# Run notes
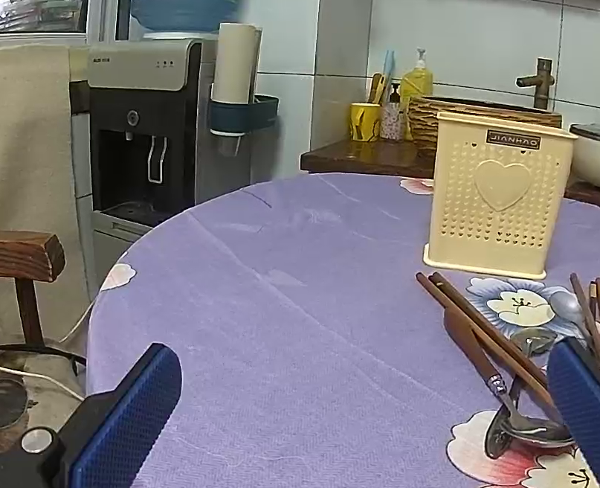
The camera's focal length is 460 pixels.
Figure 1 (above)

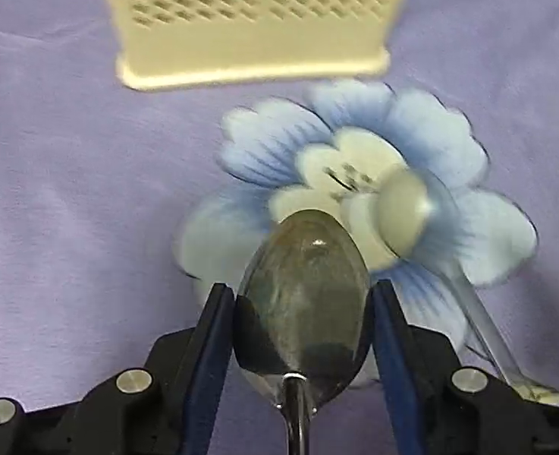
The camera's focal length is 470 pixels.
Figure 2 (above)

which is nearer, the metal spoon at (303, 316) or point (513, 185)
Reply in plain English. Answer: Of the metal spoon at (303, 316) and point (513, 185), nearest the camera position is the metal spoon at (303, 316).
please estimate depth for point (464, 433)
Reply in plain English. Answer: The picture puts point (464, 433) at a depth of 7.2 cm.
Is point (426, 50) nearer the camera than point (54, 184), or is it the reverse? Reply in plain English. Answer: Between point (426, 50) and point (54, 184), the one more in the foreground is point (54, 184).
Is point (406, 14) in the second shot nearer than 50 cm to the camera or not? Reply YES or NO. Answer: YES
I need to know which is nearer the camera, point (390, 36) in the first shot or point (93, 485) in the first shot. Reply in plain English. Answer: Of point (93, 485) in the first shot and point (390, 36) in the first shot, the one nearer the lens is point (93, 485) in the first shot.
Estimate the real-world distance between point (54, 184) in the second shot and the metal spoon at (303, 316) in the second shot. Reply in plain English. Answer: The metal spoon at (303, 316) in the second shot lies at a distance from point (54, 184) in the second shot of about 12.3 cm.
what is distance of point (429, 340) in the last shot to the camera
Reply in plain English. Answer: From the lens, point (429, 340) in the last shot is about 9.7 cm away.
